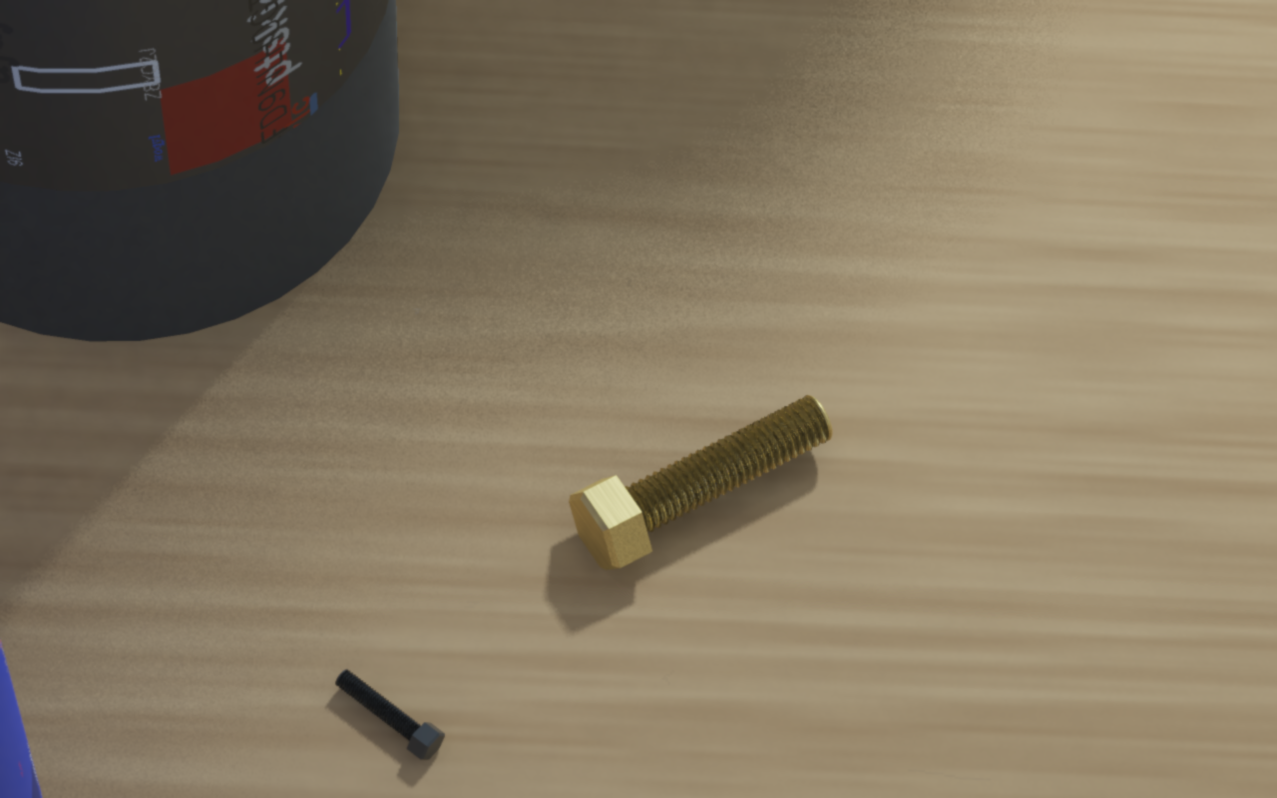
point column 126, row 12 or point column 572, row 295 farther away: point column 572, row 295
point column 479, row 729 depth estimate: 47 cm
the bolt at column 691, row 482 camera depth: 48 cm
